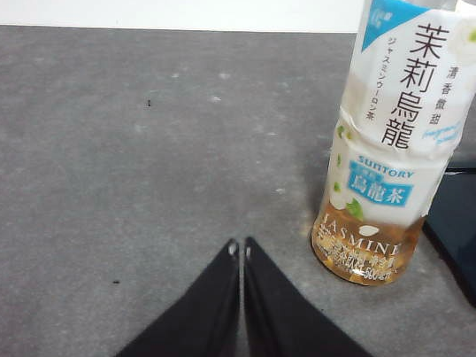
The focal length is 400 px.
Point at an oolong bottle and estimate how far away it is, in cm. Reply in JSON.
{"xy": [433, 18], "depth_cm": 16.9}
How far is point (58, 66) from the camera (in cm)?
51.9
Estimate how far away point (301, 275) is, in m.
0.26
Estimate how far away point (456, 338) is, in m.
0.23
